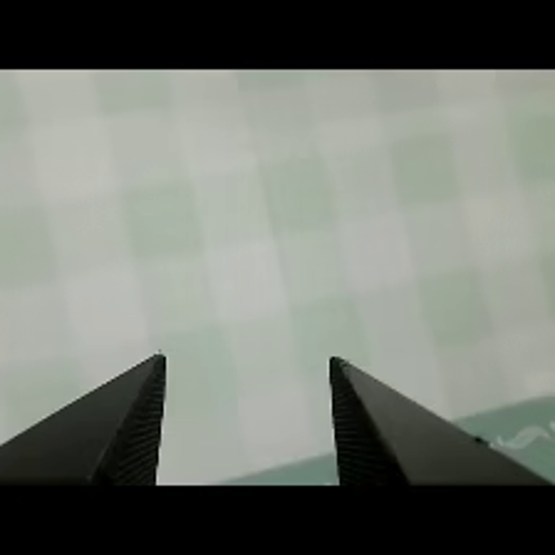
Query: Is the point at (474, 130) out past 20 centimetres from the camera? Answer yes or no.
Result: Yes.
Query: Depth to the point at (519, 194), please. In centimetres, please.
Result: 35.6 centimetres.
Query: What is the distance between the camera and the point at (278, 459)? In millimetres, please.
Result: 319 millimetres.
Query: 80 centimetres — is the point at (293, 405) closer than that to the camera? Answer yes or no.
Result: Yes.
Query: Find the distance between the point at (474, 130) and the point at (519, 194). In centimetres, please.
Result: 4.7 centimetres.
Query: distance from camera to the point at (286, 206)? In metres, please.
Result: 0.334 metres.
